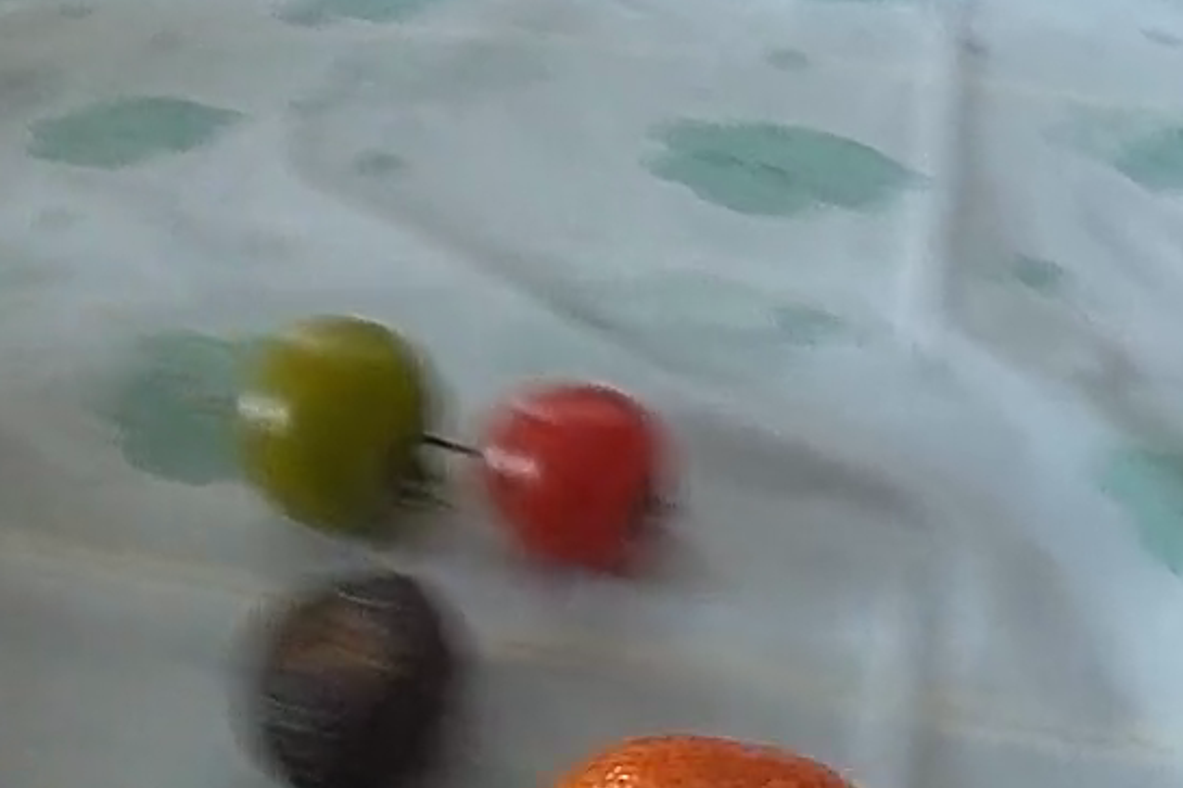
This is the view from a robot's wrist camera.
If this image were projected onto a thin screen and watched from behind the screen, would the small red tomato at pixel (565, 450) appear to the left or right of the dark fruit at pixel (361, 665)?
left
If a detector's box slid from the green tomato at pixel (324, 411) onto the small red tomato at pixel (565, 450) by mistake, did it slide right or left?
right
To look directly at the dark fruit at pixel (361, 665), should a person sharing the camera's viewpoint turn left or right?
left
Turn the image a quarter turn counterclockwise. Which of the dark fruit at pixel (361, 665) or the small red tomato at pixel (565, 450) would then be further left?
the small red tomato
Scanning this photo from top to bottom, which of the dark fruit at pixel (361, 665) or the small red tomato at pixel (565, 450) do you reach last?
the dark fruit
